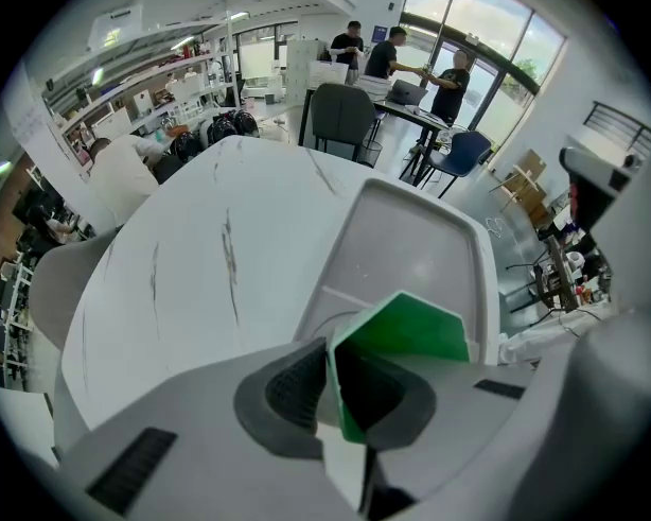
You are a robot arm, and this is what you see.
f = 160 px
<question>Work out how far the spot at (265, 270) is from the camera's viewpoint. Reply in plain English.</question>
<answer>Seen from the camera, the spot at (265, 270) lies at a depth of 18.1 centimetres.</answer>
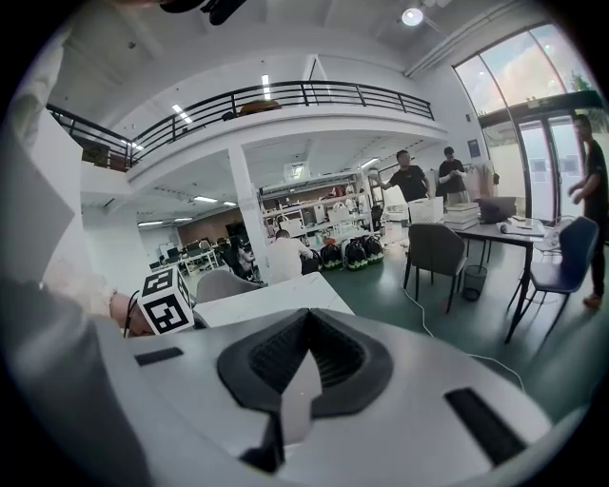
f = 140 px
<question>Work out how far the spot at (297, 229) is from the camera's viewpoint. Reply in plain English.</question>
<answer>Seen from the camera, the spot at (297, 229) lies at a depth of 241.6 centimetres.</answer>
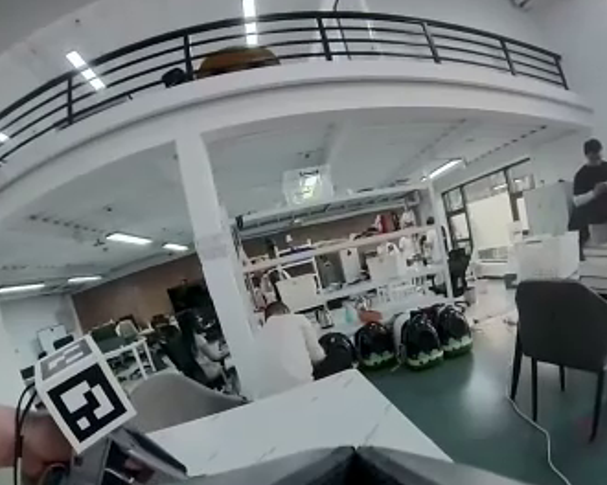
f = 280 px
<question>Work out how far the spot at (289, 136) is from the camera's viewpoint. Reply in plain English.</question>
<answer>Seen from the camera, the spot at (289, 136) lies at a depth of 342.2 centimetres.</answer>
